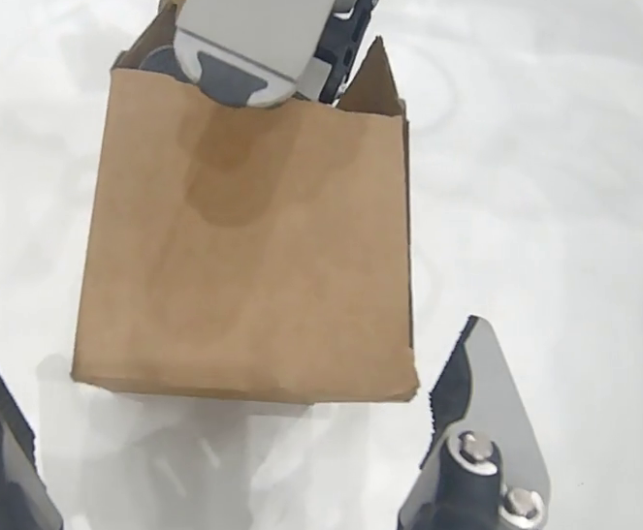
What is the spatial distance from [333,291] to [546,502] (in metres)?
0.058

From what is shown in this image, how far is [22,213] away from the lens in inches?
6.93

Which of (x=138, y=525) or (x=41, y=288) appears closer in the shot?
(x=138, y=525)

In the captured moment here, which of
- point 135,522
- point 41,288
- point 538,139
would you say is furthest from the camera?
point 538,139

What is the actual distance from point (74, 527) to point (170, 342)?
0.096m

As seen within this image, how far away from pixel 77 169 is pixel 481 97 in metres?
0.238

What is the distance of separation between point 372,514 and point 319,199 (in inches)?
5.01

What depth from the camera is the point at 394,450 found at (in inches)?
7.51

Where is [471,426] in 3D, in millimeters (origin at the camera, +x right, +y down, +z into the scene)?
(29, 31, 94)

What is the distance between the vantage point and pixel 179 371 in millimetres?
96

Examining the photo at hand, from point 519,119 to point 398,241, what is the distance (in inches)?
8.87

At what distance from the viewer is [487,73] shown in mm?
317

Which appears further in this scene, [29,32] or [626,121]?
[626,121]

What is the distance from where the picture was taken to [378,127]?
0.129 metres

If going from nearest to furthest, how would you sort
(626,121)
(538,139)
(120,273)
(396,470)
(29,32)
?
(120,273), (396,470), (29,32), (538,139), (626,121)

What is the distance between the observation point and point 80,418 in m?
0.152

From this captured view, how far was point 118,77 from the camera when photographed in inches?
4.35

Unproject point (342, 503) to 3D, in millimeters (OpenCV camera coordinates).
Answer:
(9, 90, 174)

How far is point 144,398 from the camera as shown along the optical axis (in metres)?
0.163

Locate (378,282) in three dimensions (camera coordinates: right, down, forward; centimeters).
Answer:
(1.4, 0.4, 11.7)

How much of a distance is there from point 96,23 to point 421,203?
0.635ft

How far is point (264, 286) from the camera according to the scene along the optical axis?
4.25 inches

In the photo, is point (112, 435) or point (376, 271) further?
point (112, 435)
